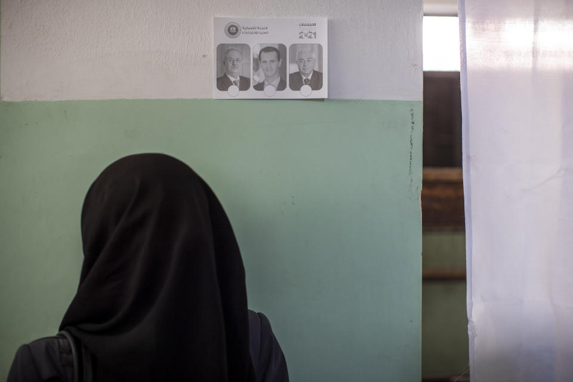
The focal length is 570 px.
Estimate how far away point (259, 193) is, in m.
1.11
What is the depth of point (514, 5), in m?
1.08
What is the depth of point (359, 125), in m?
1.12
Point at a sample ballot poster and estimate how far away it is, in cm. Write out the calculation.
Location: (270, 58)
Opposite edges: (214, 58), (327, 55)
Size in the image = √((327 - 214)² + (58 - 55)²) = 113 px
True size ≈ 22.0 cm
Depth = focal length · true size / size in the image = 570 · 22.0 / 113 = 111.0 cm
